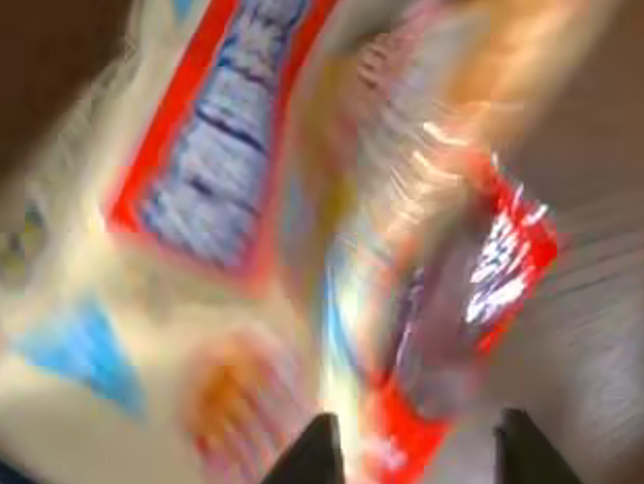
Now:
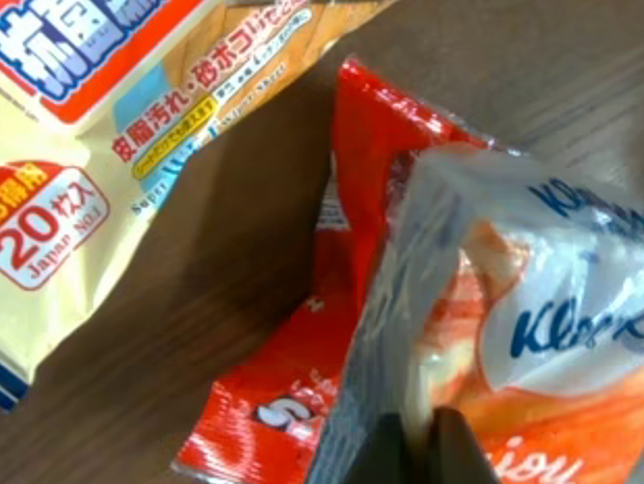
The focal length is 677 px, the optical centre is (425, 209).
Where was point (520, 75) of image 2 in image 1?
[562, 181]
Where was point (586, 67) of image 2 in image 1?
[625, 189]
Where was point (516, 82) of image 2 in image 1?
[557, 186]
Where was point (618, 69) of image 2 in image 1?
out of view
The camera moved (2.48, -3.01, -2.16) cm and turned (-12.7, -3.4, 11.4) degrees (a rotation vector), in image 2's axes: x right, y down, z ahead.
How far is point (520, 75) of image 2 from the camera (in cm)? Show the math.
In image 1: (562, 181)
Lens distortion: small
Corrected for the turn = (562, 181) rotated by (12.7, 3.4, -11.4) degrees = (586, -6)
Shift in y = -6 - 75 = -81 px
Pixels from centre = -6 - 209 = -215 px
Depth = (focal length × move down - pixels from centre × move ahead) / shift = (677 × (-3.01) - (-215) × (-2.16)) / (-81) = (-2037.77 - 464.4) / (-81) = -2502.17 / (-81) = 30.9 cm
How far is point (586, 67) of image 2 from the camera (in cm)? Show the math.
In image 1: (625, 189)
Lens distortion: small
Corrected for the turn = (625, 189) rotated by (12.7, 3.4, -11.4) degrees = (654, -12)
Shift in y = -12 - 67 = -79 px
Pixels from centre = -12 - 209 = -221 px
Depth = (focal length × move down - pixels from centre × move ahead) / shift = (677 × (-3.01) - (-221) × (-2.16)) / (-79) = (-2037.77 - 477.36) / (-79) = -2515.13 / (-79) = 31.8 cm
